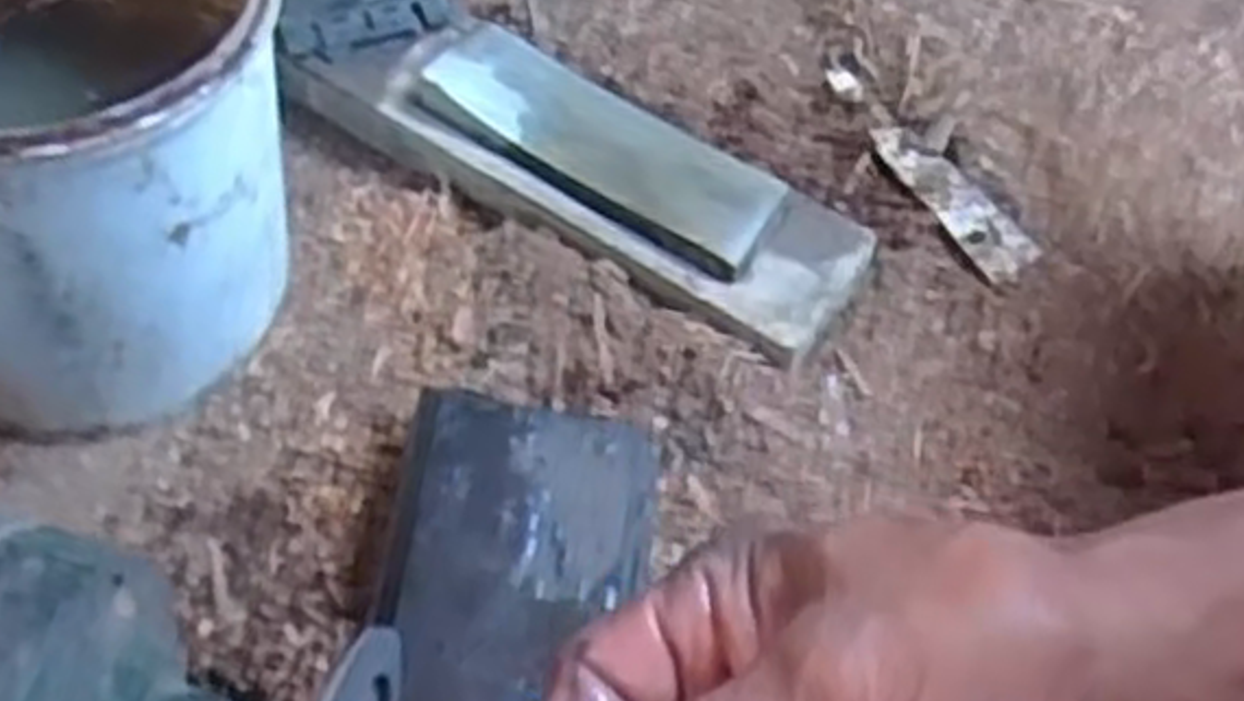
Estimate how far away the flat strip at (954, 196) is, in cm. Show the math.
Edge pixels: (885, 124), (1021, 277)
Actual span ≈ 9.8 cm
Apparent span = √((1021 − 885)² + (277 − 124)²) = 205 px
Focal length ≈ 1540 px
Depth = focal length × actual span ÷ apparent span = 1540 × 9.8 ÷ 205 = 73.6 cm
